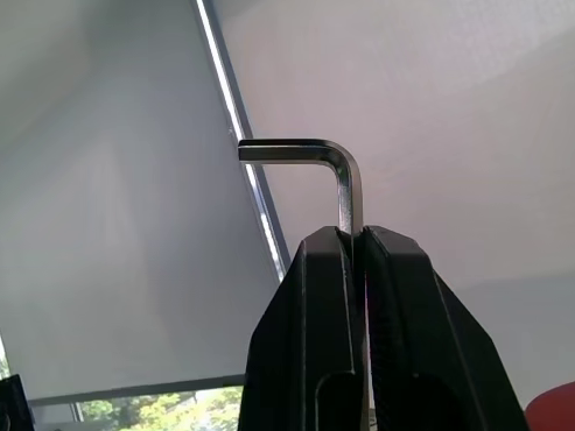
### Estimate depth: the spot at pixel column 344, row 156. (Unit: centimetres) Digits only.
10.5

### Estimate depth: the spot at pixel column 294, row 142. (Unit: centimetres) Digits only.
11.0

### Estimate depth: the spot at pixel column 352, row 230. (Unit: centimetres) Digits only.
9.4

